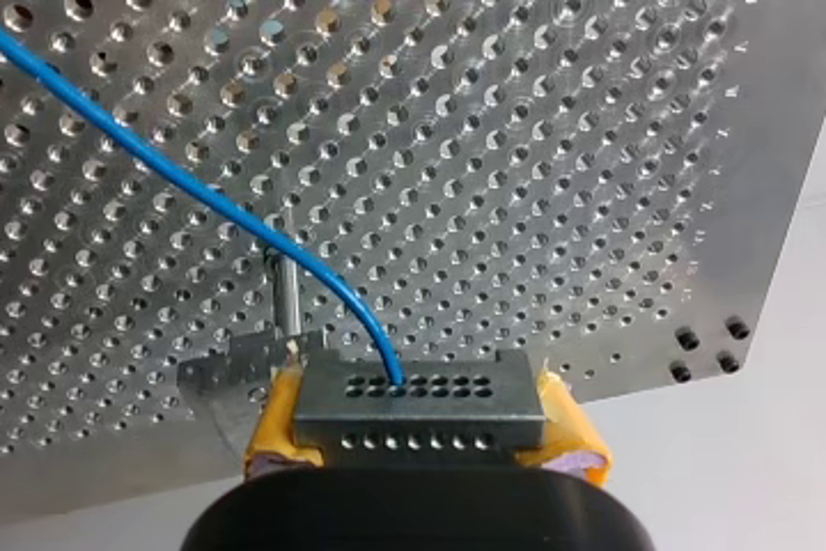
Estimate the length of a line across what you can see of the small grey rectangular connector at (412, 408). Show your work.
Actual span ~ 4.3 cm
Edge pixels: (297, 408), (540, 408)
Span in the image = 540 - 297 = 243 px
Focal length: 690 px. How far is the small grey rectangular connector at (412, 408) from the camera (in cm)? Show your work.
Depth = focal length * actual span / span in the image = 690 * 4.3 / 243 = 12.2 cm
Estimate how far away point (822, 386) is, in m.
0.632
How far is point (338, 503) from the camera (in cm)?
8.5
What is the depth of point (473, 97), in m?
0.278
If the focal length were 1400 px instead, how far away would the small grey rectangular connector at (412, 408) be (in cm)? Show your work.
Depth = focal length * actual span / span in the image = 1400 * 4.3 / 243 = 24.8 cm
